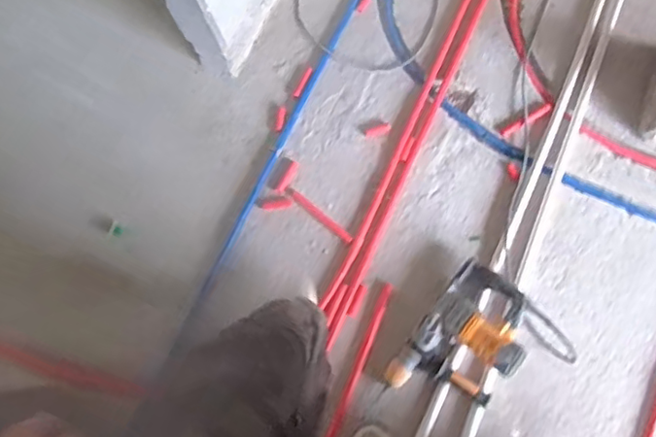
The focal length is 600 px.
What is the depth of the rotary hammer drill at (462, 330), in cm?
138.9
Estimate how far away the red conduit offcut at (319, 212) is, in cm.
154.2
